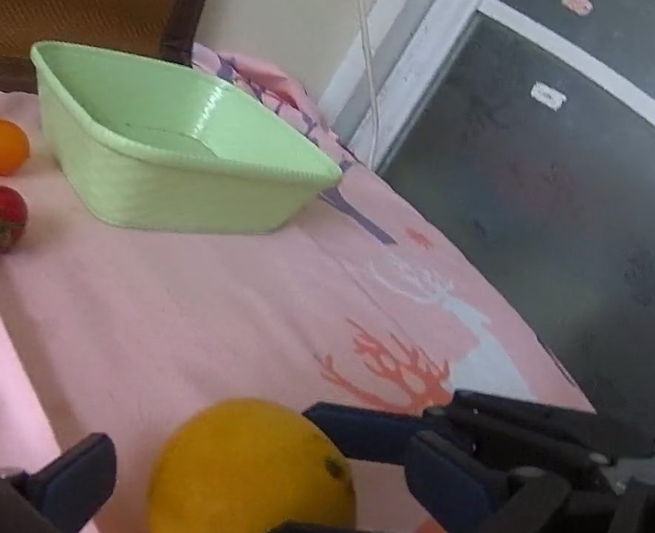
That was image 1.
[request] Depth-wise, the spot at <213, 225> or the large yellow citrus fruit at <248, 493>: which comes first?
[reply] large yellow citrus fruit at <248, 493>
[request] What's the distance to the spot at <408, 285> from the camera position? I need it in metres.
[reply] 0.401
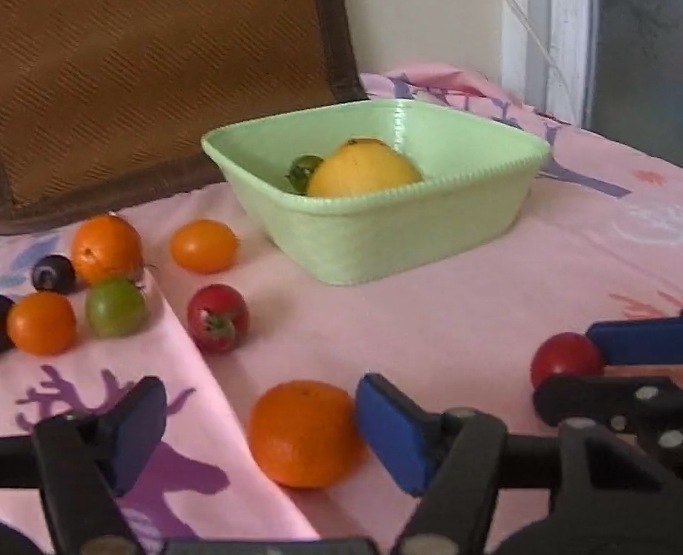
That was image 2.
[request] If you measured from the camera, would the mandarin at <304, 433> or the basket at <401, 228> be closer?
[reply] mandarin
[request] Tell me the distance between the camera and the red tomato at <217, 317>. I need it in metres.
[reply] 0.216
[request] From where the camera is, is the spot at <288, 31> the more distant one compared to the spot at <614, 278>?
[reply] yes
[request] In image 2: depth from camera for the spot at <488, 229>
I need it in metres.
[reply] 0.300
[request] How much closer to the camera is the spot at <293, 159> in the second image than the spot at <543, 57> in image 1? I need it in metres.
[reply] 0.181
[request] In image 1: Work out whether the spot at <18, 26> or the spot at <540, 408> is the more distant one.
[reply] spot at <18, 26>
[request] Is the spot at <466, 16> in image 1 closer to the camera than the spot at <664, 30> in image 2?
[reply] no
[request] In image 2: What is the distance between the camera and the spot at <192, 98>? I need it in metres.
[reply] 0.467
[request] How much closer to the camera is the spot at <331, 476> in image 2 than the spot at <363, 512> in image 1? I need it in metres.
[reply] 0.051
